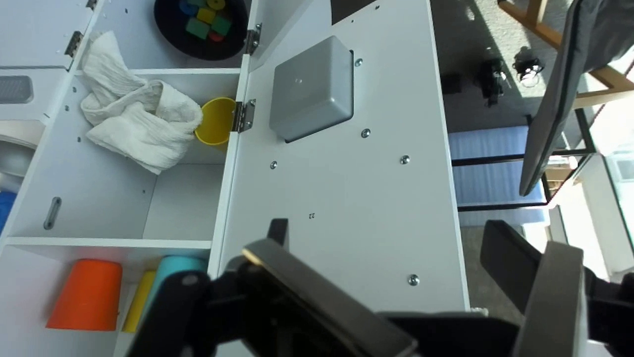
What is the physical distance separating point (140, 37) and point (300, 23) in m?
0.385

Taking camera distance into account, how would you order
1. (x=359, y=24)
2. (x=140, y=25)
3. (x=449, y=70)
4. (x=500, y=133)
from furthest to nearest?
(x=500, y=133) → (x=449, y=70) → (x=140, y=25) → (x=359, y=24)

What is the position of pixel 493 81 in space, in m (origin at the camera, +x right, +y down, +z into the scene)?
(0.986, -0.562, 2.054)

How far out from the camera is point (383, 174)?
0.300 meters

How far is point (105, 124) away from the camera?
1.676 feet

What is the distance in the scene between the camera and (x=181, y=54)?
0.805 m

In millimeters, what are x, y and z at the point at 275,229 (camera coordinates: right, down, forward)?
(-16, 19, 139)

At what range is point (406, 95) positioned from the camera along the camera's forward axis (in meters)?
0.314

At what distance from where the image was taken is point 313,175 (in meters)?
0.349

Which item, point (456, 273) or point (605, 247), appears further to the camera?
point (605, 247)

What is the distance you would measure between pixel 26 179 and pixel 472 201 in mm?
2468

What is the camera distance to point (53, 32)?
539 mm

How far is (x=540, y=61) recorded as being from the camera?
1971mm

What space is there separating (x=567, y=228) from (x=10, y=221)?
335.7cm

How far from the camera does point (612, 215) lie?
2.574 metres

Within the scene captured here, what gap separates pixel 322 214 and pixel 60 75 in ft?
1.444

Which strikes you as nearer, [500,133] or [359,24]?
[359,24]
